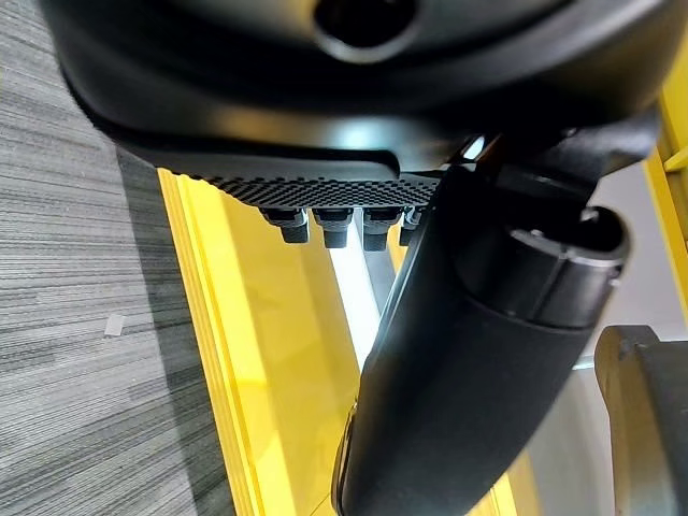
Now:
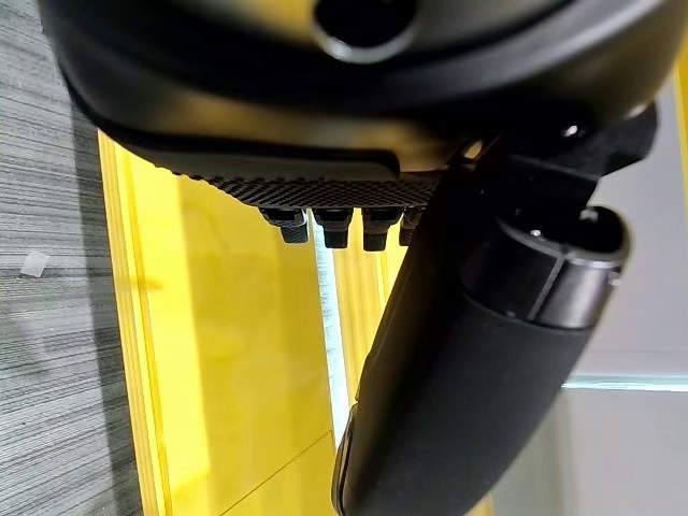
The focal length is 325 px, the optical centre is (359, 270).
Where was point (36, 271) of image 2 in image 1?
[116, 331]
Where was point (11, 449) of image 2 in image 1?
[113, 492]
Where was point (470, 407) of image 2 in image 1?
on the gripper
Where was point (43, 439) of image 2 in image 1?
[137, 479]
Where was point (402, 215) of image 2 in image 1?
on the gripper
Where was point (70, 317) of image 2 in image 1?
[146, 367]
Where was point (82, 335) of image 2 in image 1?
[157, 382]
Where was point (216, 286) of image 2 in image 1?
[267, 321]
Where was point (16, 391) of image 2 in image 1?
[112, 439]
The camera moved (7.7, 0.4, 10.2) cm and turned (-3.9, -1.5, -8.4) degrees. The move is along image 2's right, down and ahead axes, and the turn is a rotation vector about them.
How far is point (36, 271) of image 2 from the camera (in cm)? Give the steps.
Match in image 1: (116, 331)
Lens distortion: small
Without the rotation = (116, 331) rotated by (3.9, 1.5, 8.4) degrees = (126, 273)
Parallax in x = 126 - 36 = 90 px
Pixels from centre = 126 - 359 = -233 px
Depth = (focal length × move right - pixels from centre × move ahead) / parallax = (325 × 7.7 - (-233) × 10.2) / 90 = (2502.5 - (-2376.6)) / 90 = 4879.1 / 90 = 54.2 cm
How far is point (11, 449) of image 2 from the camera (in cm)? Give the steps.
Match in image 1: (113, 492)
Lens distortion: too large to triangulate
Depth ≈ 48.3 cm
